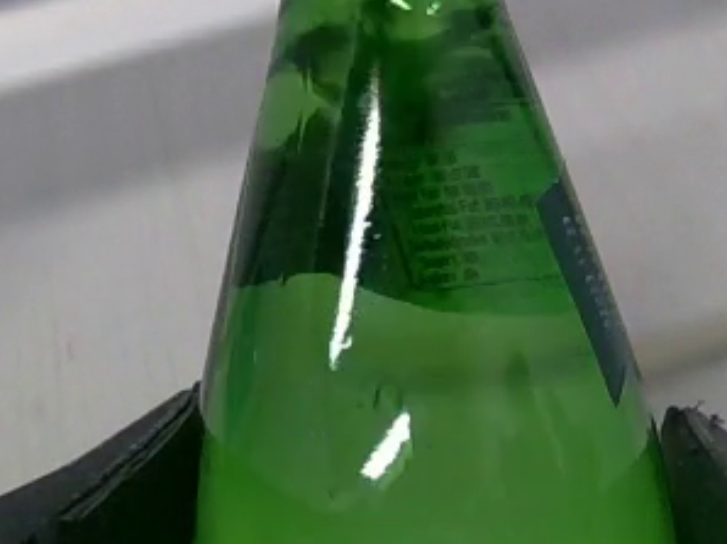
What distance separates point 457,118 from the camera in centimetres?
11.7

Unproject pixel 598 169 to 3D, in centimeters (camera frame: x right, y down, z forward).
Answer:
(7.7, -3.3, 30.7)

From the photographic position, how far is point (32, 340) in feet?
0.991

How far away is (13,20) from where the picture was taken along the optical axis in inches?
20.95

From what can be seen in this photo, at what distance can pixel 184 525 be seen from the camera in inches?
4.98

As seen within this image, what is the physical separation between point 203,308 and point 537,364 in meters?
0.201

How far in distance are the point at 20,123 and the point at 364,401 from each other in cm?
29.7

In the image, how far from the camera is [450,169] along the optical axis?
0.376ft

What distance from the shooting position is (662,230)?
28.6 cm

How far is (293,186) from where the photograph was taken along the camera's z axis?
0.120m

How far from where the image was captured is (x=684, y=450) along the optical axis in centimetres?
12.4

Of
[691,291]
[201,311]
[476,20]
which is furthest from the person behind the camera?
[201,311]

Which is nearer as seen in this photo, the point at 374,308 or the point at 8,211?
the point at 374,308

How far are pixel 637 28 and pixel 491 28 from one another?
0.805 feet

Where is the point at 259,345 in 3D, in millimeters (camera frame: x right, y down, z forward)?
(-12, 9, 117)

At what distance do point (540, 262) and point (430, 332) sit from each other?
0.016m

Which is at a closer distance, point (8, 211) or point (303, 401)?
point (303, 401)

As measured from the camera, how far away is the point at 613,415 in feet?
0.370

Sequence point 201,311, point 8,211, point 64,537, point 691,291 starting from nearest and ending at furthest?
point 64,537 → point 691,291 → point 201,311 → point 8,211

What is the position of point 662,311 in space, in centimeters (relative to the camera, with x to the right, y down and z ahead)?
(8.7, 1.1, 26.9)

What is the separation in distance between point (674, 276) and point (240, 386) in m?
0.190

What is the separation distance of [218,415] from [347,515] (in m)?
0.024

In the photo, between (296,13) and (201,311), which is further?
(201,311)
